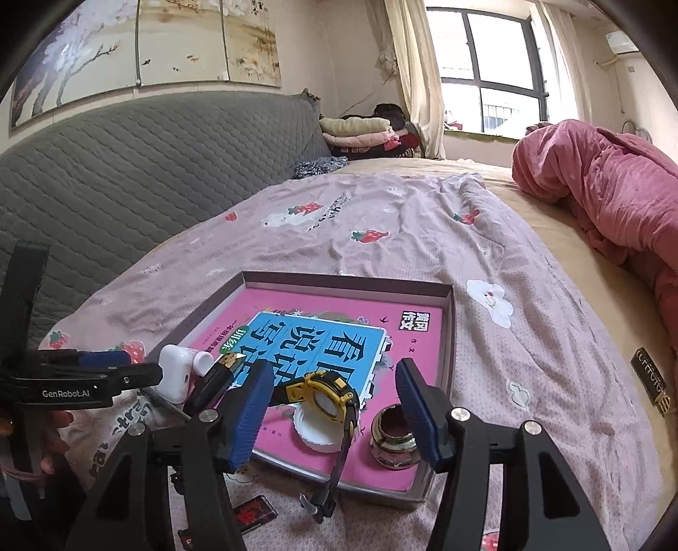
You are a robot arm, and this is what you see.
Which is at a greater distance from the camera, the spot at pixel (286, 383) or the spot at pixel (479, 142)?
The spot at pixel (479, 142)

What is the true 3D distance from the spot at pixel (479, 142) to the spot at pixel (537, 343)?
110.4 inches

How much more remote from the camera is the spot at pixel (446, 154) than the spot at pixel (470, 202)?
67.5 inches

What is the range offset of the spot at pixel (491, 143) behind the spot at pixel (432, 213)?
57.8 inches

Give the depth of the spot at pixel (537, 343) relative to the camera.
8.7 inches

